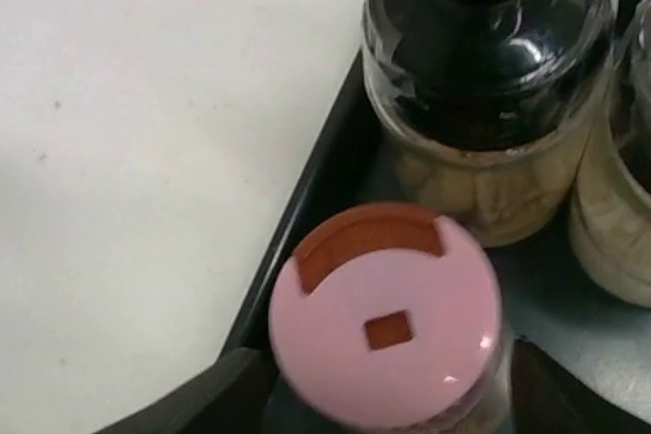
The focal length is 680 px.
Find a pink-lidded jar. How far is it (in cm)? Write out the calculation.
Position in the image: (392, 340)
Endpoints: (278, 364), (501, 310)
Size in pixels = sqrt((501 - 278)^2 + (364 - 310)^2) = 229 px
Physical size: about 4.6 cm
Depth = focal length * physical size / size in pixels = 680 * 4.6 / 229 = 13.7 cm
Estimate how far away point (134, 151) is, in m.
0.272
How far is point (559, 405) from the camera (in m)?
0.103
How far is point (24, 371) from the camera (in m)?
0.253
